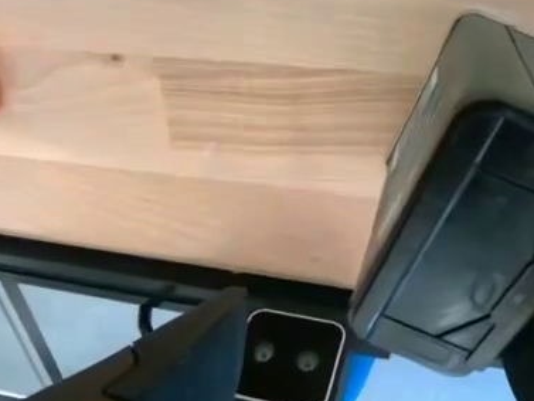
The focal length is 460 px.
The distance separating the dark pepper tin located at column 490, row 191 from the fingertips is 4.6 centimetres.
